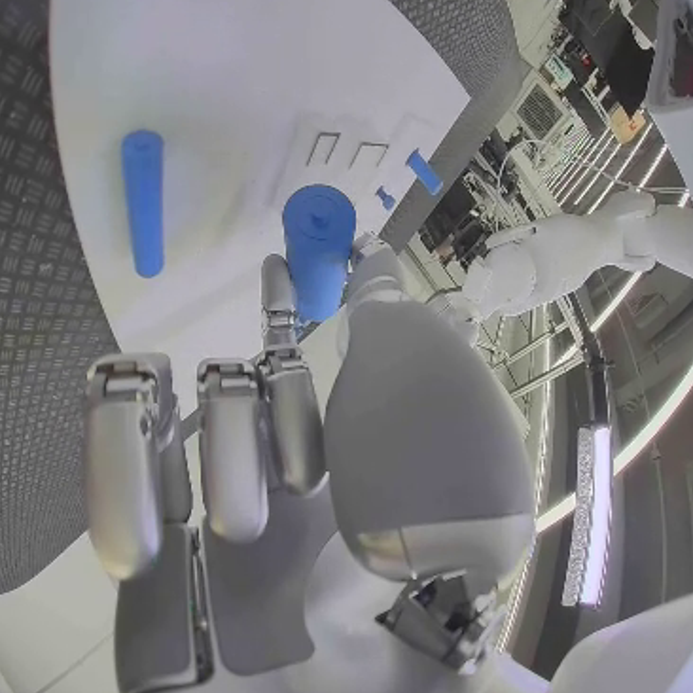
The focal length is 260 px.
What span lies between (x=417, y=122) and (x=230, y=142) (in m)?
0.194

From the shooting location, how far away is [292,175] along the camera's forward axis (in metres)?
0.134

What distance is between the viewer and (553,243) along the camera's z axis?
30.9 cm

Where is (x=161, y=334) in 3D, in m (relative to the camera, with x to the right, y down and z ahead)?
(-0.128, -0.005, 0.148)

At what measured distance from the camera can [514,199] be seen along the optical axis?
0.632m

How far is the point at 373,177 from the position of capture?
0.733ft

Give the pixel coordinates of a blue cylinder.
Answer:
[317,243]

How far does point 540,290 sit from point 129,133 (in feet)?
1.553

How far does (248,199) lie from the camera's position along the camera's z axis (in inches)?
5.13

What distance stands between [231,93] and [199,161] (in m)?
0.028

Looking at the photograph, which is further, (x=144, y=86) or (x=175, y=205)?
(x=175, y=205)

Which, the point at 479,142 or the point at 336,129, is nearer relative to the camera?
the point at 336,129

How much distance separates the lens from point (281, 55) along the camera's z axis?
0.077m

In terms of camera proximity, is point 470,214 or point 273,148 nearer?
point 273,148

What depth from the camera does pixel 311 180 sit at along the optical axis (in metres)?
0.143

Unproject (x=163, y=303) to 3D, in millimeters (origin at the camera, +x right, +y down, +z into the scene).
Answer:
(-113, -20, 132)

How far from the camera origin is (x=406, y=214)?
477 mm

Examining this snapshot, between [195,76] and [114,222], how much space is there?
0.058m
